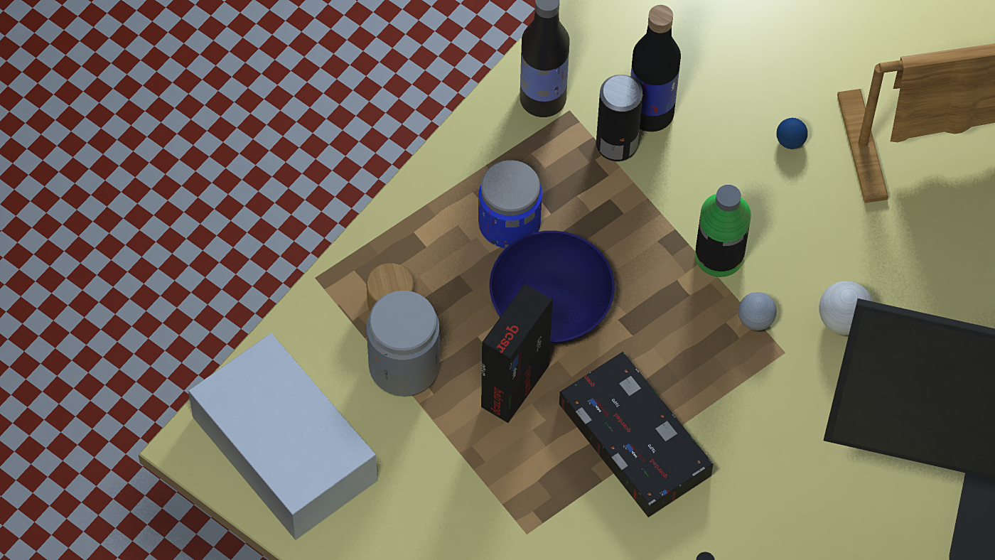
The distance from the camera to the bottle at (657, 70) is 13.0 feet.
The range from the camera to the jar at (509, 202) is 12.9 feet.
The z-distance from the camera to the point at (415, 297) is 12.6 feet.
